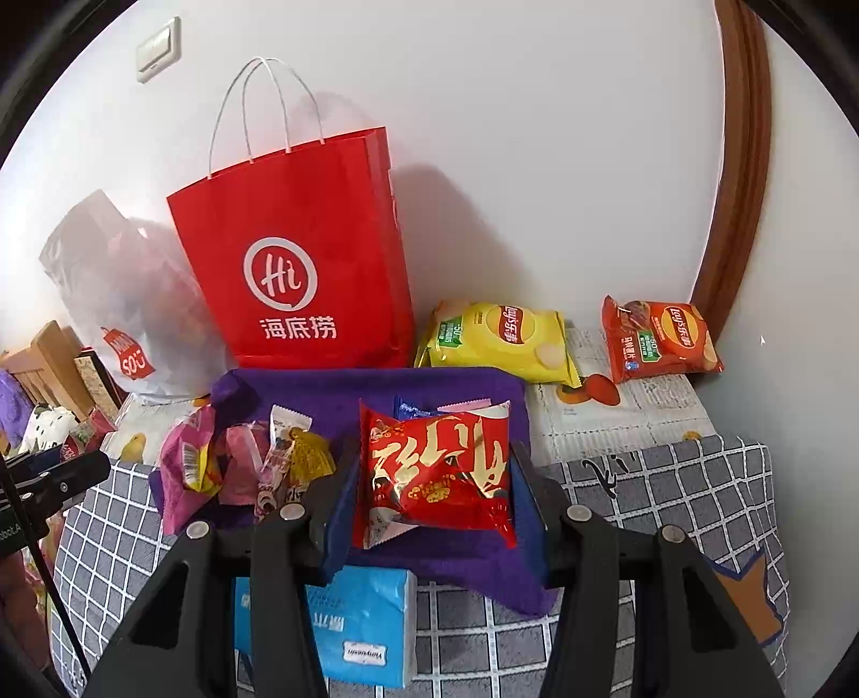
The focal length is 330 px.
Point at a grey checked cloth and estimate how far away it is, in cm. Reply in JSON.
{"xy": [708, 486], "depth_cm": 24.5}
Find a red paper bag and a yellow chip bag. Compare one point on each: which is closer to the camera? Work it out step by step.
Red paper bag: pixel (290, 238), depth ~ 26.3 cm
Yellow chip bag: pixel (523, 342), depth ~ 37.3 cm
Comparison: 26.3 < 37.3
Closer: red paper bag
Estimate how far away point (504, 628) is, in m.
0.19
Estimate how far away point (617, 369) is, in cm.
37.2
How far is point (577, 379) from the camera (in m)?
0.36
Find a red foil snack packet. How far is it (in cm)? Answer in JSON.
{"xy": [430, 471], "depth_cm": 9.9}
